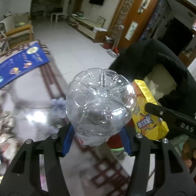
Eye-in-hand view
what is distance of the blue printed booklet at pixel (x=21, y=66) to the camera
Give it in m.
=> Roughly 0.265 m
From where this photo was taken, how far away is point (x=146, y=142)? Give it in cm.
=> Roughly 6.5 cm
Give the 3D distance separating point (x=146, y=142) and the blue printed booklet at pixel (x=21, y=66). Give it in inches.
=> Roughly 17.3 in
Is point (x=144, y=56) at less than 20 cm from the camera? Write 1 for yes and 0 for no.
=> 0
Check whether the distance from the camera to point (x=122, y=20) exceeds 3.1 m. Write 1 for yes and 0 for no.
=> 0
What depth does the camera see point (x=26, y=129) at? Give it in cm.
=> Roughly 18.4 cm
